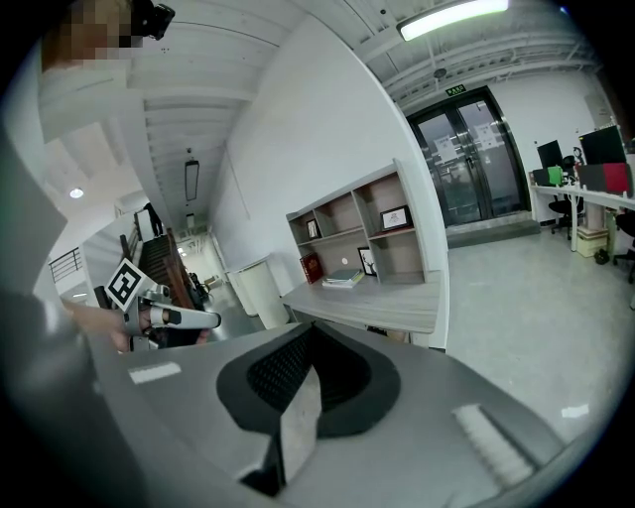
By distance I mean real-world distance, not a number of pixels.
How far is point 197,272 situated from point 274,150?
507.1cm

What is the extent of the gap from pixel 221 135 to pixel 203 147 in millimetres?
341

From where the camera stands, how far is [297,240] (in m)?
1.238

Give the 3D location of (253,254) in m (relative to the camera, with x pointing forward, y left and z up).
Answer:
(2.336, 1.002, -0.066)

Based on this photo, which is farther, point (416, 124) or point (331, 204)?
point (416, 124)

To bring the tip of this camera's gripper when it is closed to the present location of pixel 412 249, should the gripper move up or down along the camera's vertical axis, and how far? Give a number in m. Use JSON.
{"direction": "up", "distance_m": 0.058}

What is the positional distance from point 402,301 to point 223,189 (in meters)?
3.076

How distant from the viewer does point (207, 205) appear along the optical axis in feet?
12.368

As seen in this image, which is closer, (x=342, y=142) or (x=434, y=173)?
(x=342, y=142)

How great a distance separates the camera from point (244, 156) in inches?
62.05

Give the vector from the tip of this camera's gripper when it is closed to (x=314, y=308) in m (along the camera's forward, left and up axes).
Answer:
(0.741, -0.001, -0.287)

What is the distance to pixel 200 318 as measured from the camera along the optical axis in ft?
0.550

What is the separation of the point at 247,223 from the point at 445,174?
362.2 cm

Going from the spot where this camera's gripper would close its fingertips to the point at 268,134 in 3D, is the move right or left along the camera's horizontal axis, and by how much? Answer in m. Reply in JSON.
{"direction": "left", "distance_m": 0.433}

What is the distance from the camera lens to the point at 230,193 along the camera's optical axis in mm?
2237

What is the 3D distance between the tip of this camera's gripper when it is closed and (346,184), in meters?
0.928

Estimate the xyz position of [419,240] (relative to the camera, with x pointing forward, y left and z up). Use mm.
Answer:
(607, -479, 45)

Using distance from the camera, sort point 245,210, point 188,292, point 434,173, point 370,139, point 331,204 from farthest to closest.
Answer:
point 188,292 > point 434,173 > point 245,210 > point 331,204 > point 370,139

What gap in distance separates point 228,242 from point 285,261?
227.8 cm

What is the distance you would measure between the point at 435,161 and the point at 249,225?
3.517m

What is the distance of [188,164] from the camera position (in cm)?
145.1

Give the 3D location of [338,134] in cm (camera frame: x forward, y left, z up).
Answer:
(78.0, -14.7, 71.4)

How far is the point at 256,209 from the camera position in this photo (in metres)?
1.784

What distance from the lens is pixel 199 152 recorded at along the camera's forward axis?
1734 millimetres

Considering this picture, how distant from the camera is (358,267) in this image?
1.062 m

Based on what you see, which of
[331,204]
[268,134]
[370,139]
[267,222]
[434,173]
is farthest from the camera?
[434,173]

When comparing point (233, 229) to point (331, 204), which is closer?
point (331, 204)
